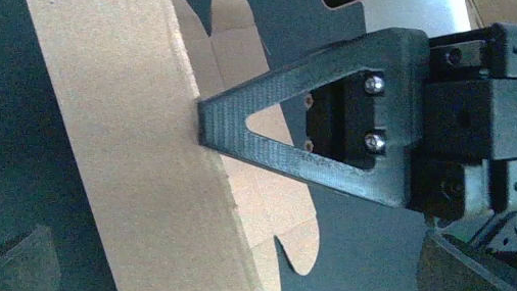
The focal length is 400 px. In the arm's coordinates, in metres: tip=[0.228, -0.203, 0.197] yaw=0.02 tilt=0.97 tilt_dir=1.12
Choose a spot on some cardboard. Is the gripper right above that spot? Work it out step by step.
Cardboard: at (157, 188)
Going straight down, the gripper lands at: (153, 259)
Gap right in the picture ≈ -0.004 m
Gap up in the picture ≈ 0.023 m
Picture right, in the arm's axes = (cos(yaw), sin(yaw)) = (cos(0.02), sin(0.02)) = (1.000, 0.020)
Picture up, in the arm's axes = (-sin(yaw), cos(yaw)) = (-0.020, 1.000)
Move = gap right × picture right + gap up × picture up = -0.004 × (1.000, 0.020) + 0.023 × (-0.020, 1.000) = (-0.004, 0.023) m
Goal = tip + move = (0.228, -0.203) + (-0.004, 0.023) = (0.224, -0.180) m
Distance to move = √((-0.004)² + 0.023²) = 0.023 m
Lined up (within 0.02 m)? 0.023 ≥ 0.02, so no
